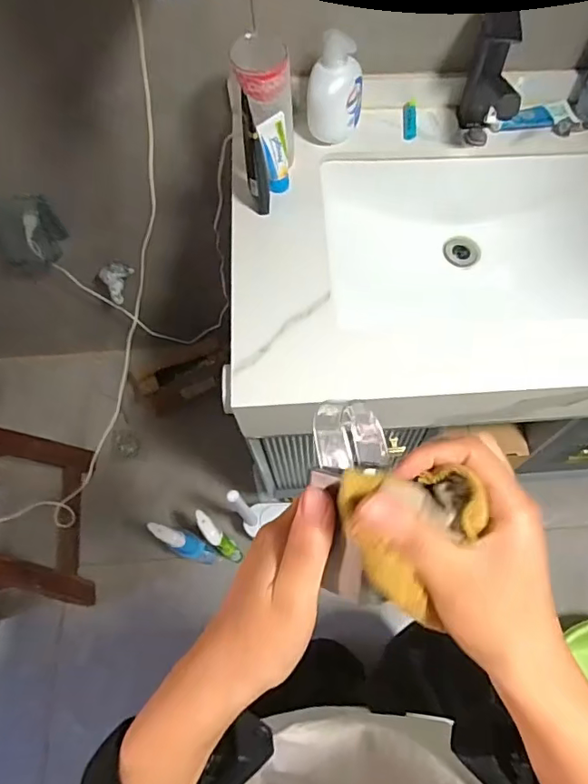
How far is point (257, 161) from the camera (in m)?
0.700
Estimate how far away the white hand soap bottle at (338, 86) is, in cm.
80.3
